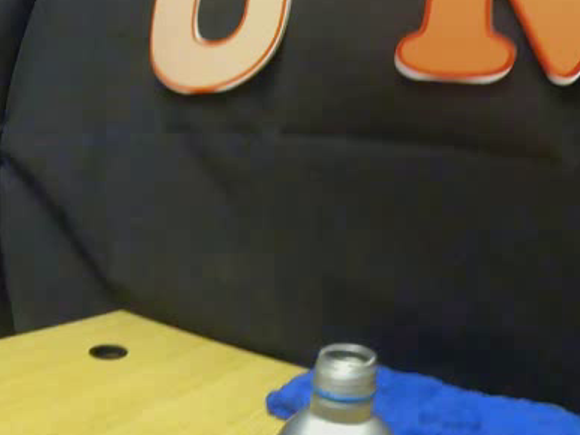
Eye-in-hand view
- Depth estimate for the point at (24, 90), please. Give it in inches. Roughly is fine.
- 29 inches.
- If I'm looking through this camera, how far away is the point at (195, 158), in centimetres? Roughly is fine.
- 58 centimetres.
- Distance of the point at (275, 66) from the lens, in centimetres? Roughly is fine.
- 51 centimetres.
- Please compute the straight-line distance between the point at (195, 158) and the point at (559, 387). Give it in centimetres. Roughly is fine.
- 51 centimetres.
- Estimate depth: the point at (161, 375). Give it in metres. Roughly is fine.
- 0.49 metres.
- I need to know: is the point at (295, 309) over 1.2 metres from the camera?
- No.
